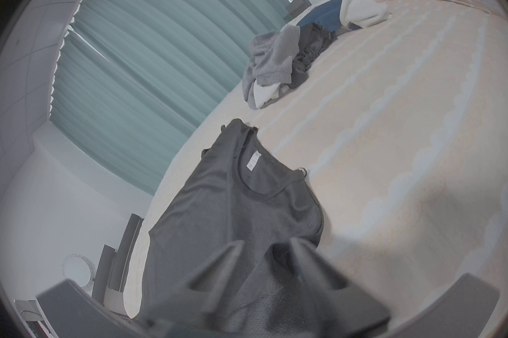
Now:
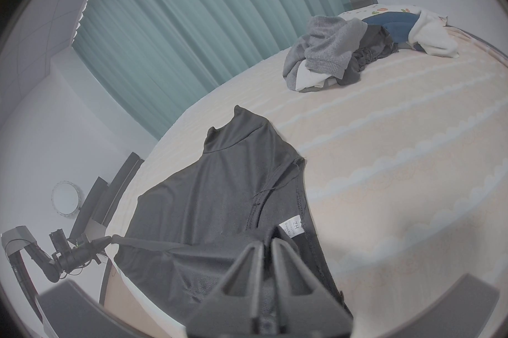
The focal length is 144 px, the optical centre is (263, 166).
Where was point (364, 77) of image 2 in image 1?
[312, 73]
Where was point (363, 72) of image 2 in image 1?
[310, 69]
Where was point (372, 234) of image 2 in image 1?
[355, 204]
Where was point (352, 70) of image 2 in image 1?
[298, 71]
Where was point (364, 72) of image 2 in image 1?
[310, 69]
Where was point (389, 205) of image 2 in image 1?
[363, 170]
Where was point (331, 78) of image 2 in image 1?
[282, 86]
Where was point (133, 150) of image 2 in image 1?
[132, 212]
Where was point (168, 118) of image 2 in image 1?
[158, 172]
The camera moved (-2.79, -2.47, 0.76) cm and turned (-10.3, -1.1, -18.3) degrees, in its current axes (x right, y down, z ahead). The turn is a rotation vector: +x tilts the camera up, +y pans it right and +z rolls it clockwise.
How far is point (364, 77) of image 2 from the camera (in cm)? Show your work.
Match in image 1: (312, 73)
Lens distortion: too large to triangulate
Estimated depth ≈ 23.0 cm
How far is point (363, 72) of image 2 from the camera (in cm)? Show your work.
Match in image 1: (310, 69)
Lens distortion: too large to triangulate
Estimated depth ≈ 24.5 cm
